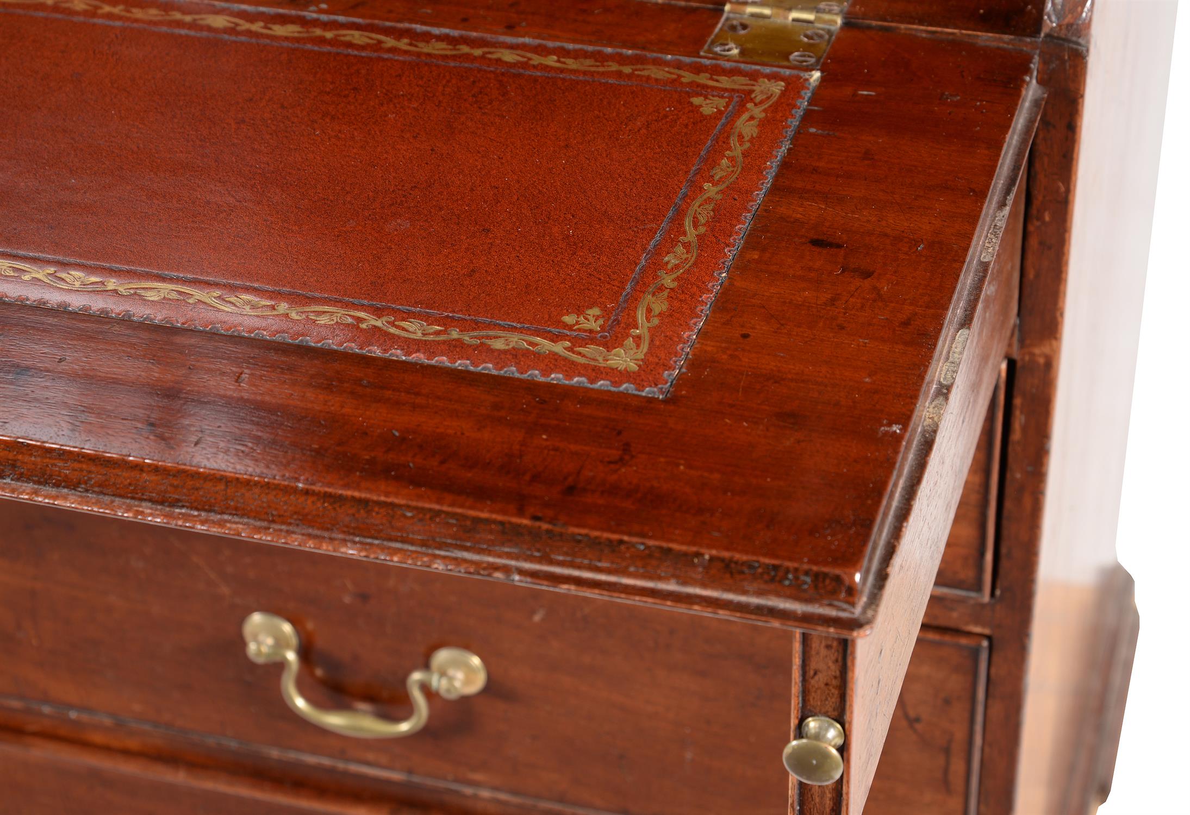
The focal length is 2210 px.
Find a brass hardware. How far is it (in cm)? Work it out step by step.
Position in the image: (360, 723)
Edges: (248, 657), (474, 695)
Span in pixels = sqrt((474 - 248)^2 + (695 - 657)^2) = 229 px
Actual span ≈ 11.3 cm
Depth = focal length * actual span / span in pixels = 2210 * 11.3 / 229 = 109.1 cm
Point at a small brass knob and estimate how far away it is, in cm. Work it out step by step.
Position in the image: (815, 752)
Edges: (804, 783), (827, 719)
Span in pixels = sqrt((827 - 804)^2 + (783 - 719)^2) = 68 px
Actual span ≈ 2.8 cm
Depth = focal length * actual span / span in pixels = 2210 * 2.8 / 68 = 91.0 cm
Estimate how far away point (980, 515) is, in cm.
122.6
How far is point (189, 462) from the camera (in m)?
0.873
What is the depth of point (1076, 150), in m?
1.098
